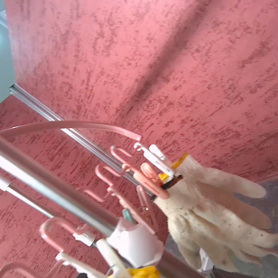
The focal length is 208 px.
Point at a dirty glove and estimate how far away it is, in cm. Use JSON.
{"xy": [210, 216], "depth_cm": 30.1}
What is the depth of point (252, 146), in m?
0.615
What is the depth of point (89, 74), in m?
0.676
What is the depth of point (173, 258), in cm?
20.7
